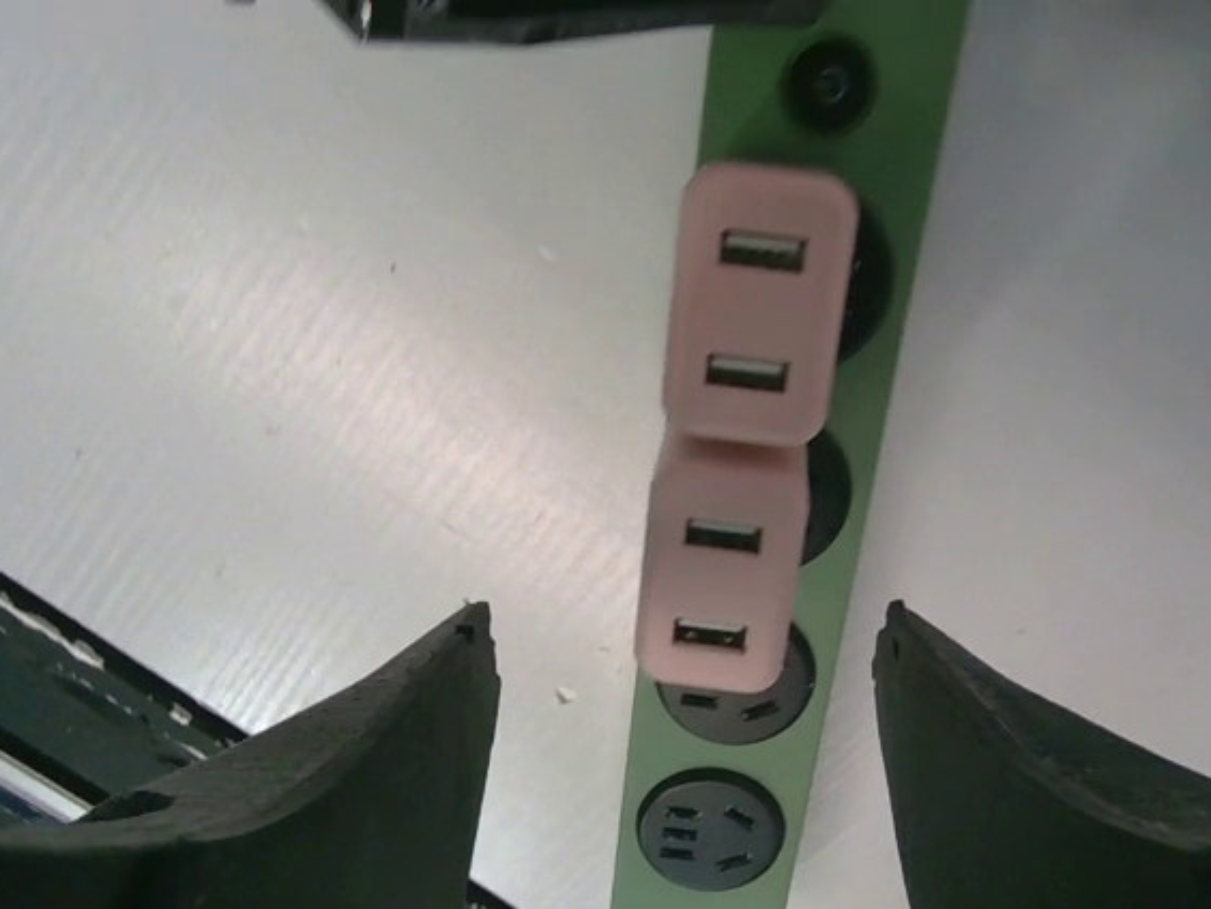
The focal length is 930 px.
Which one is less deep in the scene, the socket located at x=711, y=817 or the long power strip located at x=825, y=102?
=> The long power strip.
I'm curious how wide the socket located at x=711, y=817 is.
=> It measures about 0.037 m.
